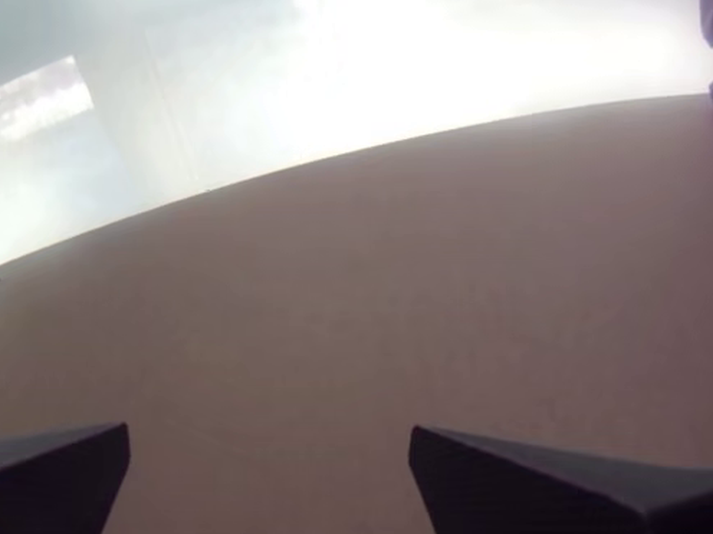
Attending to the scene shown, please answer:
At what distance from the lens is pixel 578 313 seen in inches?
13.27

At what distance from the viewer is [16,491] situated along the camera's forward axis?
5.3 centimetres

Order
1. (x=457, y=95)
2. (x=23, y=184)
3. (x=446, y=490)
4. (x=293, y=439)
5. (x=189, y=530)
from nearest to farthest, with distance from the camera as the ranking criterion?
(x=446, y=490), (x=189, y=530), (x=293, y=439), (x=23, y=184), (x=457, y=95)

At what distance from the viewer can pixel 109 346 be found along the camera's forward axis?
13.37 inches

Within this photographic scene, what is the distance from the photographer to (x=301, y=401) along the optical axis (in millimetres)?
302

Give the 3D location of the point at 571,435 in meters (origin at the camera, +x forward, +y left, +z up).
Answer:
(0.273, -0.136, -0.098)

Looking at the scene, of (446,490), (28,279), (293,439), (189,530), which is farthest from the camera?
(28,279)

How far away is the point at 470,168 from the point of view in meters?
0.461

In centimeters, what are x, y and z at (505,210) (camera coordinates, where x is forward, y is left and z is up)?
(41.7, -13.0, 5.0)

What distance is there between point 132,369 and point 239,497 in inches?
5.10

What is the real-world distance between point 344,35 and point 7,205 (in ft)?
1.541

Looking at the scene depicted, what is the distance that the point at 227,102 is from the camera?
1.801ft

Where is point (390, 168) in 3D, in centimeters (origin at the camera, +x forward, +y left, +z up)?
(46.6, -3.4, 9.3)

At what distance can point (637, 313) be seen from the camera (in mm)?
333

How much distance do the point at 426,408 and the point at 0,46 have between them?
1.826 ft

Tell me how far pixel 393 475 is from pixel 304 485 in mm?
51

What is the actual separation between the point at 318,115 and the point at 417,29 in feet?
0.549

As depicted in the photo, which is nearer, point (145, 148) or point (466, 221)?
point (466, 221)

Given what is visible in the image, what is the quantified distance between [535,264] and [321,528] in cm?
24.9

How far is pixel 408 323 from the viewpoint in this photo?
339mm

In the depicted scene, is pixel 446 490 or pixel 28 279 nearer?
pixel 446 490

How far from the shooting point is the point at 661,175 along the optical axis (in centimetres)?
45.0

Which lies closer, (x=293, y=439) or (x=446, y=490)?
(x=446, y=490)
